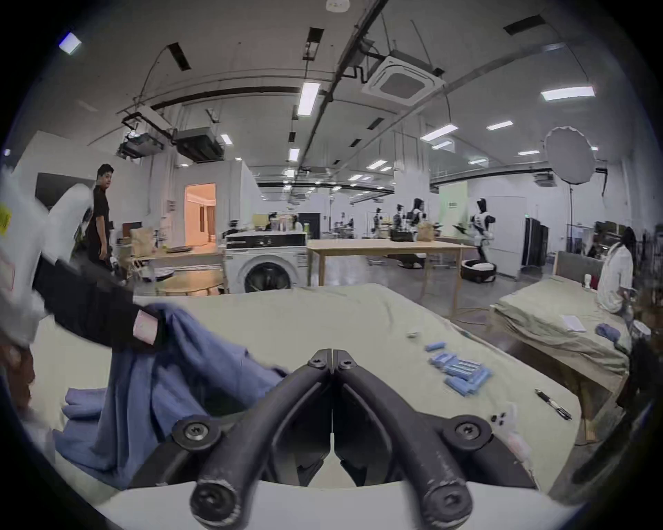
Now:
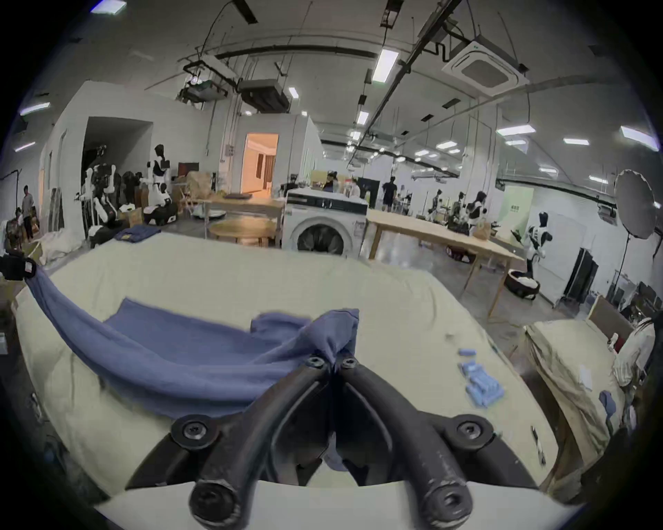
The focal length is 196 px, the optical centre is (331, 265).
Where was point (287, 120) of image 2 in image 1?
[222, 168]
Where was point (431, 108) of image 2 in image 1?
[357, 132]
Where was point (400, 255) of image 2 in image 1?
[353, 280]
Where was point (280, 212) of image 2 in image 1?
[222, 258]
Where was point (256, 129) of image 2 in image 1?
[193, 180]
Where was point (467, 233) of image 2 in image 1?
[412, 240]
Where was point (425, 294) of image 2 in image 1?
[378, 304]
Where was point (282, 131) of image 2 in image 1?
[219, 179]
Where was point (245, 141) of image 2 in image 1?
[184, 194]
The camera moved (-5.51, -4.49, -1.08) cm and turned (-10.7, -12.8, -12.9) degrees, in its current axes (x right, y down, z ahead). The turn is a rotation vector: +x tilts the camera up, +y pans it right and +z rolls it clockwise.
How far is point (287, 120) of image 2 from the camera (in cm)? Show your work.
Same point in image 1: (222, 168)
Lens distortion: too large to triangulate
Estimated depth ≈ 499.5 cm
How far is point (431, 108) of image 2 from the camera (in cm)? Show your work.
Same point in image 1: (357, 132)
Lens distortion: too large to triangulate
Estimated depth ≈ 568.4 cm
